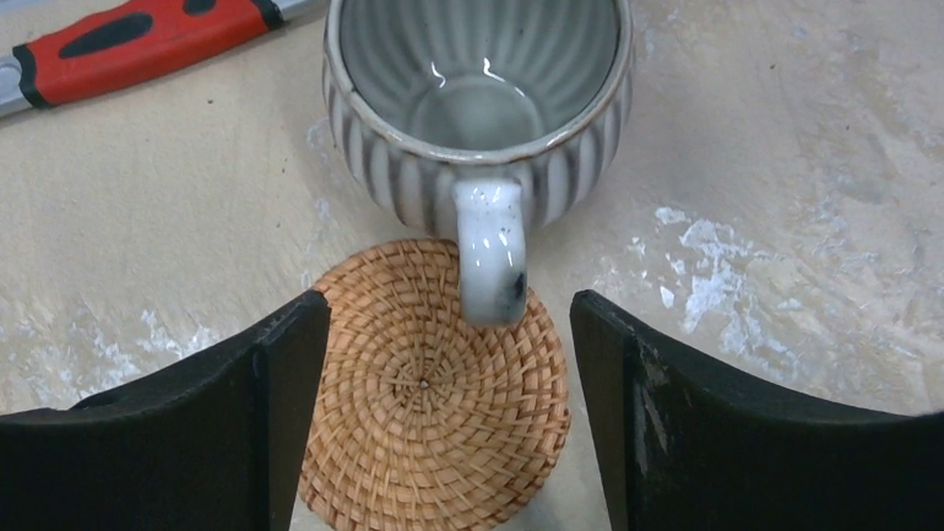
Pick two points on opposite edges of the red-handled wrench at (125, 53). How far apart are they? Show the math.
Real size ≈ 3.2 cm
Endpoints: (110, 10), (136, 83)
Apparent size = sqrt((136 - 110)^2 + (83 - 10)^2) = 77 px
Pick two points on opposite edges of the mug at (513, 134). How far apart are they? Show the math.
Real size ≈ 8.4 cm
Endpoints: (332, 134), (619, 134)
Apparent size = 619 - 332 = 287 px
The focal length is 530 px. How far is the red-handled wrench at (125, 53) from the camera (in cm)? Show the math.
Distance = focal length * real size / apparent size = 530 * 3.2 / 77 = 22.0 cm
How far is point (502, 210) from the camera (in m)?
0.14
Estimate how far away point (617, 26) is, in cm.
15.0
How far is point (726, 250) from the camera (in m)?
0.20
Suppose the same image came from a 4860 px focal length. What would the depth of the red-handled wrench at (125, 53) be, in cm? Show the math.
Distance = focal length * real size / apparent size = 4860 * 3.2 / 77 = 202.0 cm
